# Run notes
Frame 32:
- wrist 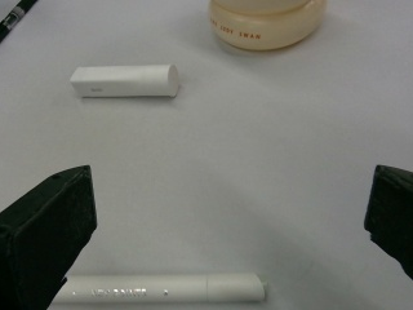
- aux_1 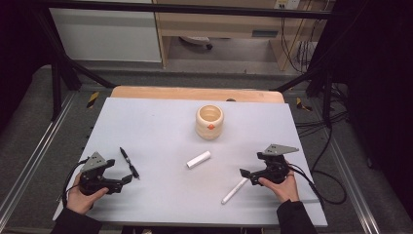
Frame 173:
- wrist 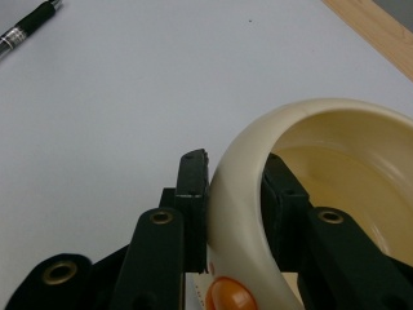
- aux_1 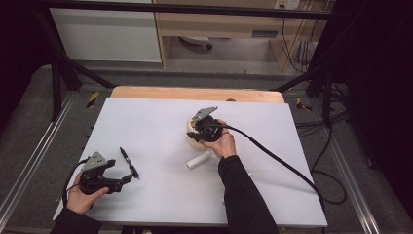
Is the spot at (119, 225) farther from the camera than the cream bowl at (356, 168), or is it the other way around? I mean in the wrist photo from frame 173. the spot at (119, 225)
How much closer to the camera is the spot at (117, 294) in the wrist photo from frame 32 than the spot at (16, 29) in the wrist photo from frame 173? 3.6 inches
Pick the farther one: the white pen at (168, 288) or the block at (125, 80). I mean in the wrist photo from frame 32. the block
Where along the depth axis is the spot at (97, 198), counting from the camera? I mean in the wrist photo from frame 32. approx. 7.2 inches
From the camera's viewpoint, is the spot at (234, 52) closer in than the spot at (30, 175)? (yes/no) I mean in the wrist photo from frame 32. no
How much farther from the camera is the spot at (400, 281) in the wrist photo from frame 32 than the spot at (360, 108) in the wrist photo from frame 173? 1.5 inches
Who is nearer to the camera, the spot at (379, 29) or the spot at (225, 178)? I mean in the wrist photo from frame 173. the spot at (225, 178)
